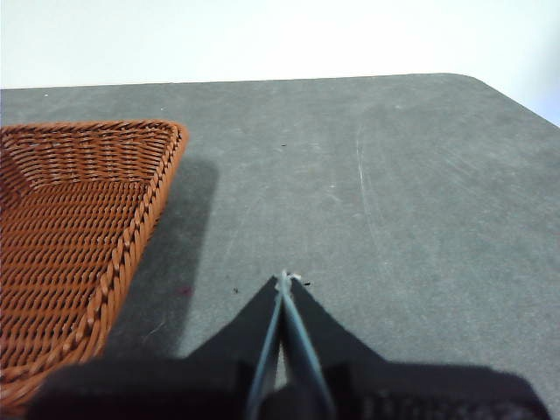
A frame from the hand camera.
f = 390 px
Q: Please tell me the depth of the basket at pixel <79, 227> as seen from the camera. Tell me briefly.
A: Approximately 338 mm.
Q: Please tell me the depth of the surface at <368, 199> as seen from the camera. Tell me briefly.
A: Approximately 383 mm.
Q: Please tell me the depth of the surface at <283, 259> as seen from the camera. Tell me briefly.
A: Approximately 314 mm.
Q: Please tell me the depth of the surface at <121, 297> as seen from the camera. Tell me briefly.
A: Approximately 225 mm.
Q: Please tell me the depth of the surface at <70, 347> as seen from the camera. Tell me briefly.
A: Approximately 188 mm.
